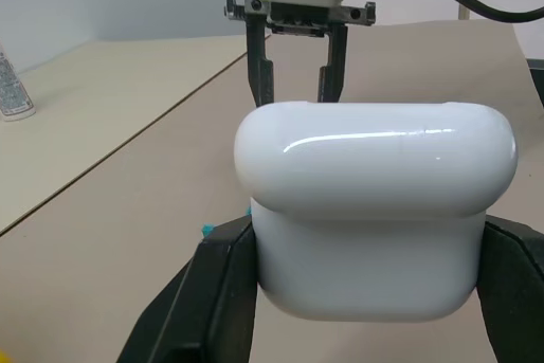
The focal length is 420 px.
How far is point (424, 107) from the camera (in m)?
0.075
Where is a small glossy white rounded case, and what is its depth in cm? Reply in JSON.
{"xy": [372, 195], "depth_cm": 7.2}
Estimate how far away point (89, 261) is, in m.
0.250
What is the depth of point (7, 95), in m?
0.464
